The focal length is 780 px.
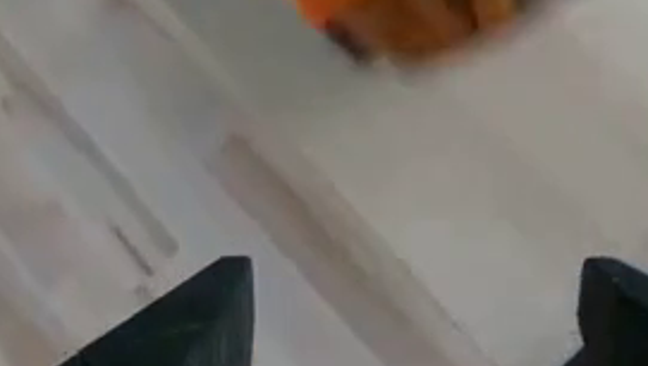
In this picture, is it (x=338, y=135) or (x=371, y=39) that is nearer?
(x=371, y=39)

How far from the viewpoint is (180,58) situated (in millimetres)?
533

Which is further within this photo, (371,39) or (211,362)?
(371,39)

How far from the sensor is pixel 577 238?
0.977 ft

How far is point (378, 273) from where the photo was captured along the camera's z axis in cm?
46.0

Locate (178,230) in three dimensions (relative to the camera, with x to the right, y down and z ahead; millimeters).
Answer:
(-92, 30, 497)

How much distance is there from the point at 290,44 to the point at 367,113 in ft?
0.17

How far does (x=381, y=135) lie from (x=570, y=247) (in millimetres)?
90

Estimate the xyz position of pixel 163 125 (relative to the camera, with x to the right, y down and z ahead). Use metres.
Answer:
(-0.107, -0.039, 0.521)

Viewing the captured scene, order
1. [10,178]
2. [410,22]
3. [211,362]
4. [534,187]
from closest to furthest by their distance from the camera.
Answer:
[211,362]
[410,22]
[534,187]
[10,178]

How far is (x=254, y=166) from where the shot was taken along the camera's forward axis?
19.59 inches

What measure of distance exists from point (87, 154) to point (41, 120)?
46mm

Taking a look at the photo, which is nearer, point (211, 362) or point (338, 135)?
point (211, 362)

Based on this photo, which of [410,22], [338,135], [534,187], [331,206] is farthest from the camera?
[331,206]

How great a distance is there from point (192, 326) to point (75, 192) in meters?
0.47

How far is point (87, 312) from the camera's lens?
1.624 ft

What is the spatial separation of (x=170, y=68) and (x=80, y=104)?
0.07m

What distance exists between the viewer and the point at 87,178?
52.3cm

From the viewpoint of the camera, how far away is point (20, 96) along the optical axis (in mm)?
554

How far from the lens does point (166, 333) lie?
81mm

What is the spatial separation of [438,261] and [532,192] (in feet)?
0.15

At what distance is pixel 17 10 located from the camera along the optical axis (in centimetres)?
57.7

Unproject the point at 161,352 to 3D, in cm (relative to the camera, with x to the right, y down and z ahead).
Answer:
(-1.6, 1.6, 7.6)
